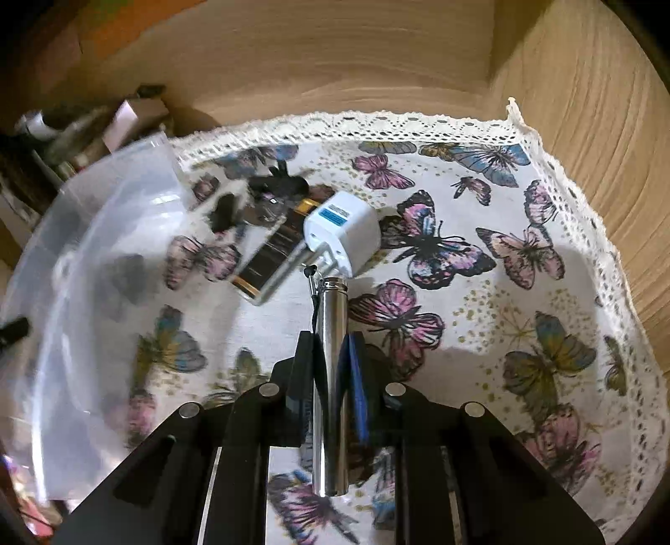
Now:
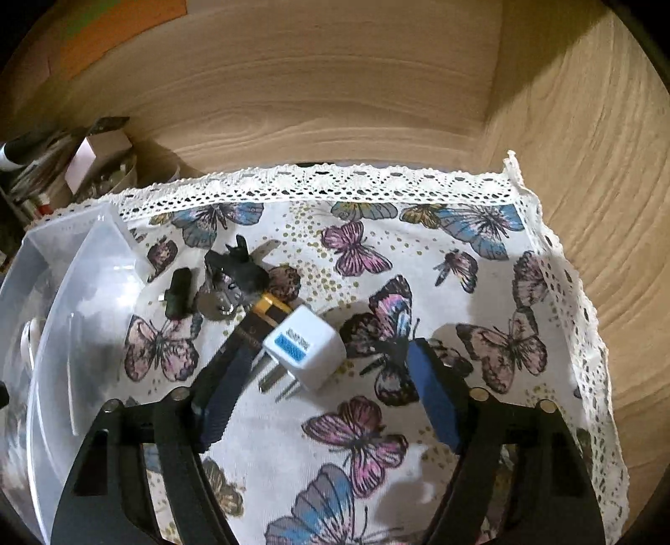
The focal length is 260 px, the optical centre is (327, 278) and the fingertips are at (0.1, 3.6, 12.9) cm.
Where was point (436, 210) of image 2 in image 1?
[450, 147]
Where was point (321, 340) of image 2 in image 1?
[360, 210]
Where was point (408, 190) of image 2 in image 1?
[424, 132]
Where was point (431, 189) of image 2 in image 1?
[444, 131]
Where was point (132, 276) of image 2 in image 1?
[175, 205]
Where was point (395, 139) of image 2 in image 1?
[410, 98]
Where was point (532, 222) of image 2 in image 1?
[535, 155]
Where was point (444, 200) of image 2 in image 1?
[457, 140]
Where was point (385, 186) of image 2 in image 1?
[404, 128]
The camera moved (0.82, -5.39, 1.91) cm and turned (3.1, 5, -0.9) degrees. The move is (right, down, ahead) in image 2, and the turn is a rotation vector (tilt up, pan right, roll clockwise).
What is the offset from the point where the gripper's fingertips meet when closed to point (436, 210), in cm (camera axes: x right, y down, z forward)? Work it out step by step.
In image 1: (450, 147)
Lens distortion: too large to triangulate
Depth ≈ 20.3 cm
Right of the camera ≈ 9.4 cm
Down from the camera ≈ -5.8 cm
From the fingertips = (right, down, depth) - fingertips = (9.4, -5.8, 20.3) - (0.1, 3.6, 12.9) = (9.3, -9.4, 7.4) cm
Between the fingers? no
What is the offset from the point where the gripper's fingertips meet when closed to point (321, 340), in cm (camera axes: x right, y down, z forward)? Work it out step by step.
In image 1: (360, 210)
Lens distortion: small
Without the rotation = (360, 210) rotated by (-3.1, -5, 0.9) degrees = (338, 226)
Parallax in y = 226 - 340 = -114 px
Pixels from centre = 226 - 278 = -52 px
Depth = (focal length · move down - pixels from centre · move ahead) / parallax = (260 · (-5.39) - (-52) · 1.91) / (-114) = (-1401.4 - (-99.32)) / (-114) = -1302.08 / (-114) = 11.4 cm
Right of the camera = (x - centre x) · depth / focal length = (321 - 327) · 11.4 / 260 = -0.3 cm
Down from the camera = (y - centre y) · depth / focal length = (340 - 278) · 11.4 / 260 = 2.7 cm
From the fingertips = (right, down, depth) - fingertips = (-0.3, 2.7, 11.4) - (0.1, 3.6, 12.9) = (-0.4, -0.9, -1.5) cm
Between the fingers? maybe
